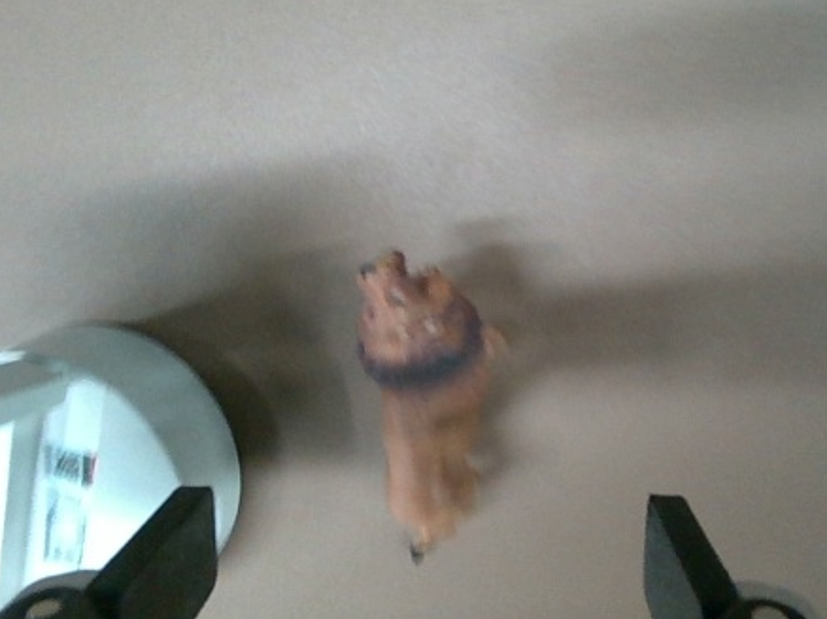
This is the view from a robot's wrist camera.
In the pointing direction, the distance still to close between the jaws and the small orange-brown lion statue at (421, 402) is 3.7 centimeters.
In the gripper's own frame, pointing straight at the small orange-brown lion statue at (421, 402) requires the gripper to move up.
